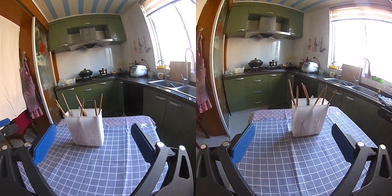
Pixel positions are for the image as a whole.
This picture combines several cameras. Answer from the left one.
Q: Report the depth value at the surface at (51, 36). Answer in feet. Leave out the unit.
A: 5.0
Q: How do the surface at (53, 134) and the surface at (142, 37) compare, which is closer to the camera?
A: surface at (53, 134)
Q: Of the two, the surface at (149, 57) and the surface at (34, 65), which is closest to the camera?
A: surface at (34, 65)
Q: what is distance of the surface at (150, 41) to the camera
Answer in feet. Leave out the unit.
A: 4.1
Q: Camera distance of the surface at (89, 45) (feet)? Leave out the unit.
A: 6.1
